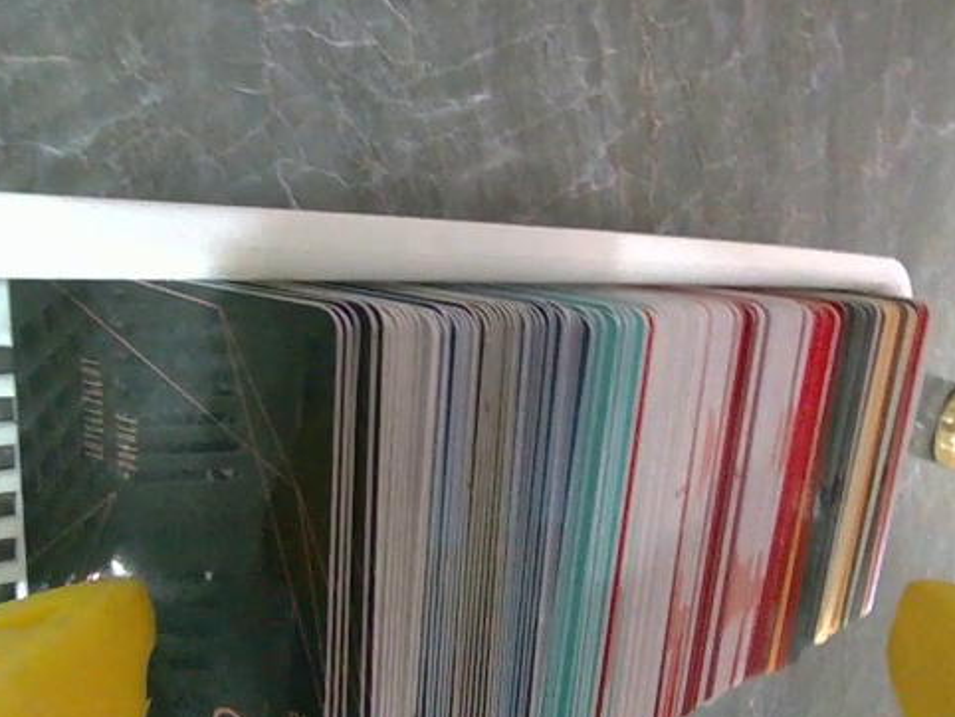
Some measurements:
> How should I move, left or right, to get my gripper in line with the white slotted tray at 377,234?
Left
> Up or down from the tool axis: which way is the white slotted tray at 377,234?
Up
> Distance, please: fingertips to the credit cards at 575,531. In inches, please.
1.1 inches
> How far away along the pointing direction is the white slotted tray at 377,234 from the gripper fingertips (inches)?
1.0 inches
